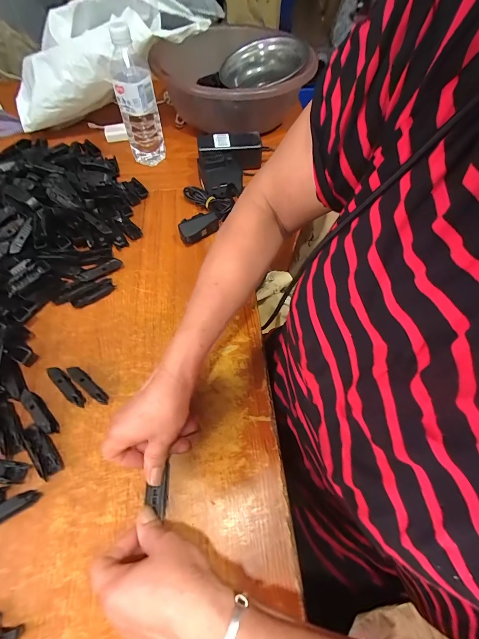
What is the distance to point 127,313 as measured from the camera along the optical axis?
44.2 centimetres

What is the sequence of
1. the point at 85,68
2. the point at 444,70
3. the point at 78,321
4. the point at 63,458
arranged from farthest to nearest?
the point at 85,68, the point at 78,321, the point at 63,458, the point at 444,70

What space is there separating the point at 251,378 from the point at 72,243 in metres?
0.362

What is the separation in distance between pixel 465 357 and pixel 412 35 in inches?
6.93

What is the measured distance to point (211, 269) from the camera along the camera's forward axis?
0.322 m

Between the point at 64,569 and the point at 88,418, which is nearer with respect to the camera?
the point at 64,569

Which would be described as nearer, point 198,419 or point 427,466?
point 427,466

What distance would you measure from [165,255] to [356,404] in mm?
398

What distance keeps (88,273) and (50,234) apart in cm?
10.3

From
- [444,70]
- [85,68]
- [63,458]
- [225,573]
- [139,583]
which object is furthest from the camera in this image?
[85,68]

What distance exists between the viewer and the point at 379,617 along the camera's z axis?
29.1 centimetres

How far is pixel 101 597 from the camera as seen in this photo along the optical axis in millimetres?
237

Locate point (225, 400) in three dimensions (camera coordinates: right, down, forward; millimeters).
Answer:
(-18, 105, 382)

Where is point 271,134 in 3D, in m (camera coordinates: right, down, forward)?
(0.075, -0.435, 0.692)

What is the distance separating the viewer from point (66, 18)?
0.551m

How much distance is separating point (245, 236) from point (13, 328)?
0.336m

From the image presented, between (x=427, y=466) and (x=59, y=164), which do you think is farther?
(x=59, y=164)

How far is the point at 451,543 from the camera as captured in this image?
159 mm

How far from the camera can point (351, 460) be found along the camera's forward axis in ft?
0.713

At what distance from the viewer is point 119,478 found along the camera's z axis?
335mm

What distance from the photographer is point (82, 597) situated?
11.15 inches

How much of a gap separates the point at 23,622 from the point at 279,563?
0.801 feet

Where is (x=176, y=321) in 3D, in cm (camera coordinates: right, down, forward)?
(-9.3, 0.3, 43.6)
